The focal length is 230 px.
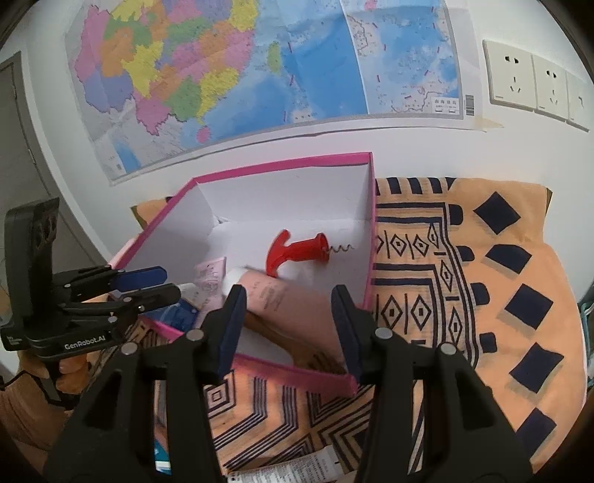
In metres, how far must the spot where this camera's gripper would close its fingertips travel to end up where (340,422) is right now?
0.131

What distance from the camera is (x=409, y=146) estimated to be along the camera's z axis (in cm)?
25.8

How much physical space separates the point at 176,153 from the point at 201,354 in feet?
1.460

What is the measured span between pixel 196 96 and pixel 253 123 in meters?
0.118

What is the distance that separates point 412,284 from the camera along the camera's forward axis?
0.226m

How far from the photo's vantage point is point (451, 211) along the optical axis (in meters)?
0.252

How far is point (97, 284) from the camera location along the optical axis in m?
0.154

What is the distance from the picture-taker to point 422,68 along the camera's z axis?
0.182m

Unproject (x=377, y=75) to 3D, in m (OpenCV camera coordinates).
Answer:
(0.108, -0.191, 0.213)

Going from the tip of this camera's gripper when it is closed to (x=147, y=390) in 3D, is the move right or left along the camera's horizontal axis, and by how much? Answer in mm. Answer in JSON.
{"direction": "left", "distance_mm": 48}

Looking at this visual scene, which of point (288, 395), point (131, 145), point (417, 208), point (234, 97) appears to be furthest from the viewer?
point (131, 145)

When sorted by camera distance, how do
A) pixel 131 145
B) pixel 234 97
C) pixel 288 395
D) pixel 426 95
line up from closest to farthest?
pixel 288 395
pixel 426 95
pixel 234 97
pixel 131 145

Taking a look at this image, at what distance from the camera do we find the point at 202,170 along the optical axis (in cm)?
41.6

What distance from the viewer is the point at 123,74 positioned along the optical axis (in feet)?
0.997

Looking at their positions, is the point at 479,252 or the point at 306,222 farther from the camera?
the point at 306,222

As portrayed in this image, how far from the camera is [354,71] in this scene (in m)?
0.220

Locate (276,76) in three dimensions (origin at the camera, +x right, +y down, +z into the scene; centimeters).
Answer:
(-1.6, -21.1, 25.5)

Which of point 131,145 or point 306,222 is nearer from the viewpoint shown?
point 306,222

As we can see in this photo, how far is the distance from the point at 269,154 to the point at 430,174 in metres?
0.245

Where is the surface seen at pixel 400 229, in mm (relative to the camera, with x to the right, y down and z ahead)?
(157, -5, 292)

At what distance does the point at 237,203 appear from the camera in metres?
0.371

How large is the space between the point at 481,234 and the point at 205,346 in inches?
13.46

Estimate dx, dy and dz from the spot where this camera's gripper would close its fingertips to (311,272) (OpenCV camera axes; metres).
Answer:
(0.027, 0.011, 0.146)

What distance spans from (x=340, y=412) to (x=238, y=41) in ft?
1.458

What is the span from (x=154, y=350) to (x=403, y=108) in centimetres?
32.2

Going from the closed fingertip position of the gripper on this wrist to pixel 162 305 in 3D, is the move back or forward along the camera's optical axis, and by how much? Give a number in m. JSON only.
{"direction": "forward", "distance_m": 0.028}

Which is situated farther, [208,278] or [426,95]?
[208,278]
